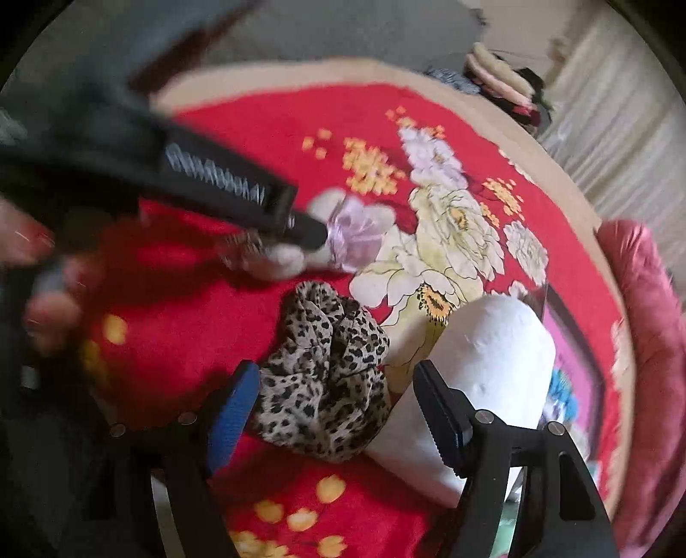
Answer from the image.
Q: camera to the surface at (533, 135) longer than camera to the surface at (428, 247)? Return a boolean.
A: true
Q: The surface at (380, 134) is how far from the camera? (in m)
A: Depth: 0.334 m.
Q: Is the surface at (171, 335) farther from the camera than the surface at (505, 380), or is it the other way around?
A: I'd go with the surface at (171, 335).
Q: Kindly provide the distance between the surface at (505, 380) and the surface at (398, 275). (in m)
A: They're about 0.126 m apart.
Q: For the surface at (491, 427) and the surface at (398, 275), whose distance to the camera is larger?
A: The surface at (398, 275) is deeper.
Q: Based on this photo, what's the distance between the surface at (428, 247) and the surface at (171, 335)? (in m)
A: That's roughly 0.234 m.
